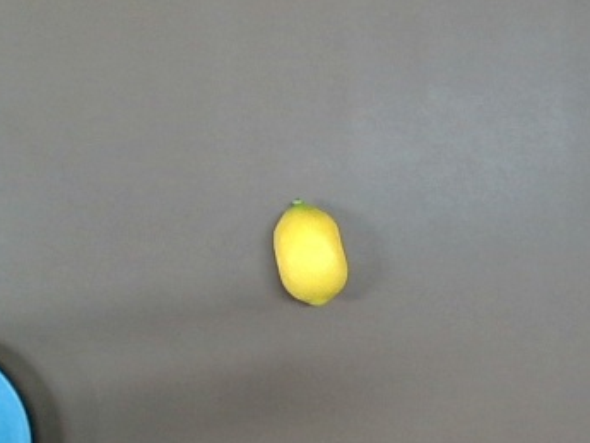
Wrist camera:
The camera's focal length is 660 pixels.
1. How far is point (348, 349) from me, looking through this camera in metres?
That's 0.603 m.
2. Compute the depth of point (173, 192) in camera coordinates. In metres, please.
Roughly 0.617 m from the viewpoint.
3. Looking at this photo, what's the depth of point (120, 329) in metres?
I'd say 0.622 m.
4. What's the range from the camera to point (269, 277) in metres?
About 0.609 m.
